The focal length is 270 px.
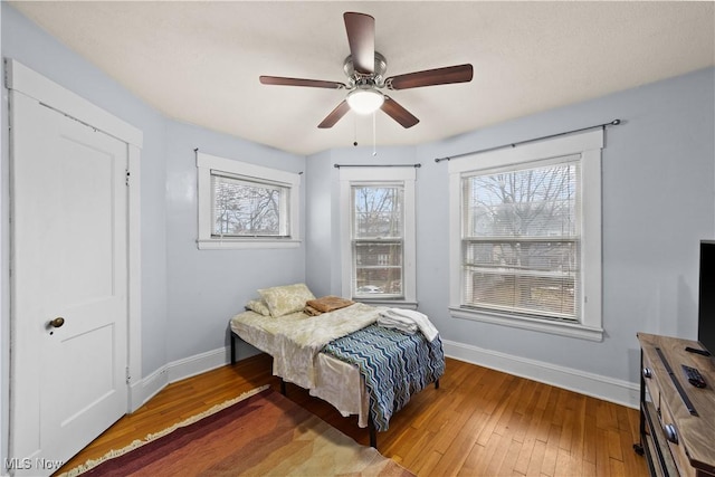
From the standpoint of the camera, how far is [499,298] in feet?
9.58

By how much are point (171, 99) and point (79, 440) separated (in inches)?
101

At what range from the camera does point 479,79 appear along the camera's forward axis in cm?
206

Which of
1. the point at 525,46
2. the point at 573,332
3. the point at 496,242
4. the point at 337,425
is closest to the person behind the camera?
the point at 525,46

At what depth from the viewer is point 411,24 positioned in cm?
152

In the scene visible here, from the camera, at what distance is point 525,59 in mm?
1832

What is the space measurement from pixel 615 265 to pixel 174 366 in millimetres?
4112

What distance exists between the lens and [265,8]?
4.63 feet

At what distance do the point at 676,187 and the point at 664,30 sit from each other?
1.14 metres

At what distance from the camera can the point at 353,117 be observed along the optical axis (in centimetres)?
273

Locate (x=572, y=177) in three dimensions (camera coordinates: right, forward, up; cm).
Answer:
(198, 252, 57)

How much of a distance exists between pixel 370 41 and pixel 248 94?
134 cm

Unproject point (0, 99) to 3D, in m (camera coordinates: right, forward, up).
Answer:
(-1.80, 1.38, 0.70)

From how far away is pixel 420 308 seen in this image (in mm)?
3430

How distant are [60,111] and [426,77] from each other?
2.21 m

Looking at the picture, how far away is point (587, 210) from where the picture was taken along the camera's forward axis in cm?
241

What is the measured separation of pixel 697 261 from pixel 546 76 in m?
1.74

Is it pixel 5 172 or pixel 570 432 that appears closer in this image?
pixel 5 172

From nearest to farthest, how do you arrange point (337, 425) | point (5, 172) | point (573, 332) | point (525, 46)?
point (5, 172)
point (525, 46)
point (337, 425)
point (573, 332)

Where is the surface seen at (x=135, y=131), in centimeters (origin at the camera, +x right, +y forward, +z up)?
(-181, 222, 87)

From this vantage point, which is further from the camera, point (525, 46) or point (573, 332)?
point (573, 332)

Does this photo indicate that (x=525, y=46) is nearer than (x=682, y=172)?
Yes

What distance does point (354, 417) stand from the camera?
2131 millimetres
